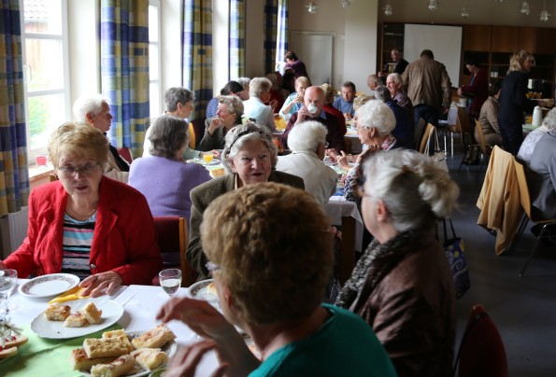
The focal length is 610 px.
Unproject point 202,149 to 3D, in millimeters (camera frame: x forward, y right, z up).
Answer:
(5793, -718, 368)

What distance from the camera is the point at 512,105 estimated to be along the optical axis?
739cm

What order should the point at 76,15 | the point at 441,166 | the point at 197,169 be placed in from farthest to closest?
the point at 76,15
the point at 197,169
the point at 441,166

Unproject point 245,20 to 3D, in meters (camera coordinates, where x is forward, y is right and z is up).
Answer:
(9.35, -0.50, 2.58)

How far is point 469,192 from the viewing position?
7648 millimetres

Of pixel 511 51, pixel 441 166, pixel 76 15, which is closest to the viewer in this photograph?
pixel 441 166

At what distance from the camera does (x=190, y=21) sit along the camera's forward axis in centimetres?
688

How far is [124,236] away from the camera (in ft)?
8.43

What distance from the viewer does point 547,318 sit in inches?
156

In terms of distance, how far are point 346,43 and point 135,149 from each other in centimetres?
1007

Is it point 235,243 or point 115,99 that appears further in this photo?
point 115,99

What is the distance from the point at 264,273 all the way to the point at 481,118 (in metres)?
7.92

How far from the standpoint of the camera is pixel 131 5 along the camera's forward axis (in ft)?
16.2

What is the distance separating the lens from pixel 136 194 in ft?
8.59

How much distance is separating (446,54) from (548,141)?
1023 cm

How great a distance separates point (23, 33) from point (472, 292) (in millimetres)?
3630

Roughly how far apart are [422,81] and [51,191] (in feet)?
25.8

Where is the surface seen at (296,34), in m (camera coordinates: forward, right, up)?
(14.73, 0.45, 3.73)

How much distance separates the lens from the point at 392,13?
14562mm

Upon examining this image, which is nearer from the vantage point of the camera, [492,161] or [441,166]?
[441,166]

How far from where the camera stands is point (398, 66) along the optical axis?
12501 mm

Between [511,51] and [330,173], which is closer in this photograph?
[330,173]

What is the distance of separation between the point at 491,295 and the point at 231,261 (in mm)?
3605
